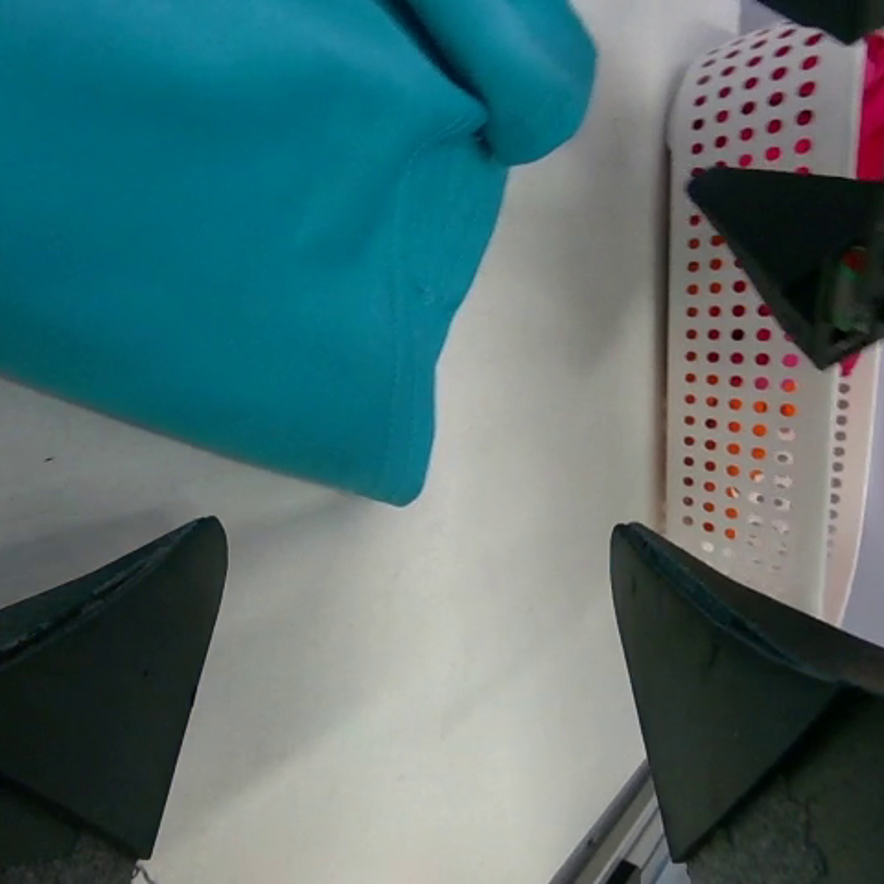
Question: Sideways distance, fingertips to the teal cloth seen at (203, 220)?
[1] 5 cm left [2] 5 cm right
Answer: [1]

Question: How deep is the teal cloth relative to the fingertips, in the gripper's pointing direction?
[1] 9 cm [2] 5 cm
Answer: [2]

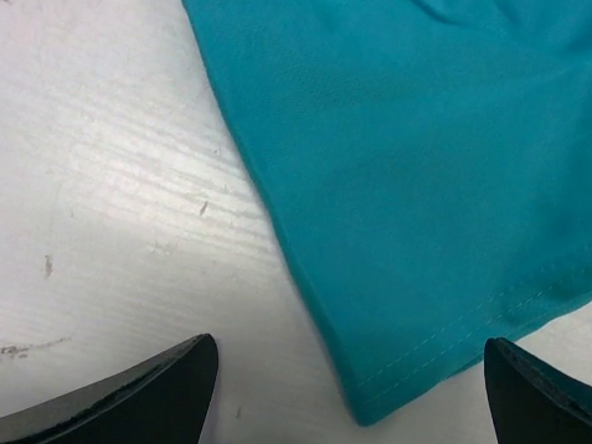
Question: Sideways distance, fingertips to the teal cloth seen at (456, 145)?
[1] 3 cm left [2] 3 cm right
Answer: [2]

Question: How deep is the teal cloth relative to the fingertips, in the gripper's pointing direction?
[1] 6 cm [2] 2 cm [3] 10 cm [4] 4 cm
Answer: [1]

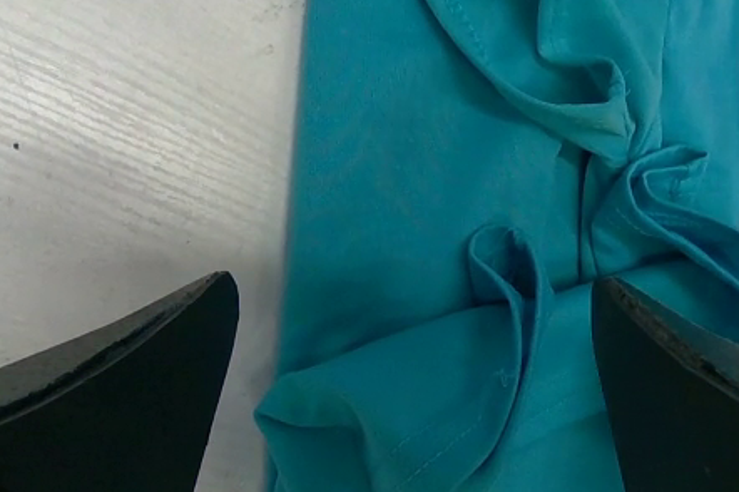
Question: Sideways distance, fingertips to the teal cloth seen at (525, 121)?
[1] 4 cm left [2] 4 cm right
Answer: [2]

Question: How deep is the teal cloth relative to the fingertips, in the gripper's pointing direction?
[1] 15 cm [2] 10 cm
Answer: [2]

